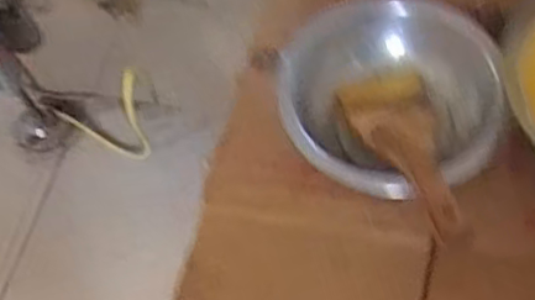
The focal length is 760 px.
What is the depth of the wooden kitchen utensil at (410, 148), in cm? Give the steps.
Edge pixels: (376, 75), (445, 242)
Actual span ≈ 14.0 cm
Apparent span = √((445 - 376)² + (242 - 75)²) = 181 px
Depth = focal length · actual span / apparent span = 760 · 14.0 / 181 = 58.8 cm
